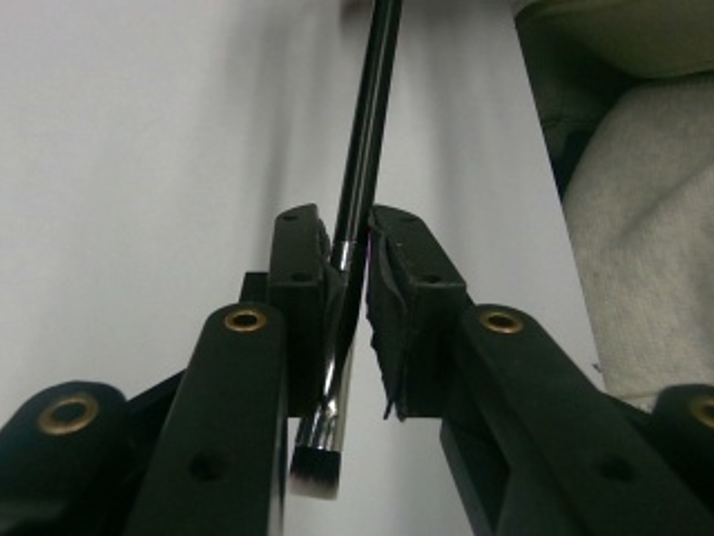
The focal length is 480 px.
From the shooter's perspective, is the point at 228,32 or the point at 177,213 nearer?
the point at 177,213

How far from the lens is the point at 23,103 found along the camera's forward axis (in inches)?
8.47

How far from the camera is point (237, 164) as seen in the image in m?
0.210

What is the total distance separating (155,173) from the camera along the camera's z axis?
20.3 centimetres

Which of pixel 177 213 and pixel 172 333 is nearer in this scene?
pixel 172 333

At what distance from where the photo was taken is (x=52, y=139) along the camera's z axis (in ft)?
0.678

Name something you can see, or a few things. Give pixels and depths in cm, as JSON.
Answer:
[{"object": "brush", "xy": [362, 168], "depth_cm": 11.0}]

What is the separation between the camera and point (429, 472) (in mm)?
158

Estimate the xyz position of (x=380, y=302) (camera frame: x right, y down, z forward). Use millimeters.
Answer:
(4, 7, 92)

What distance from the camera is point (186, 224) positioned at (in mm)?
192

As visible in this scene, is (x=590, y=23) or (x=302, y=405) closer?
(x=302, y=405)

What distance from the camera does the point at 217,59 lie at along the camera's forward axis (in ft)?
0.797

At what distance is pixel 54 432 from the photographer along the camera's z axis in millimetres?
53

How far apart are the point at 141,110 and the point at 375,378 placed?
0.543 ft

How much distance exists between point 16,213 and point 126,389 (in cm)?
9.4

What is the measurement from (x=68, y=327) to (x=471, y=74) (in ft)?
0.727

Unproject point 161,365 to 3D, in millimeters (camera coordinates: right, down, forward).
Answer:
(-69, 34, 164)

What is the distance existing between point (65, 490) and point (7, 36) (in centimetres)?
28.6
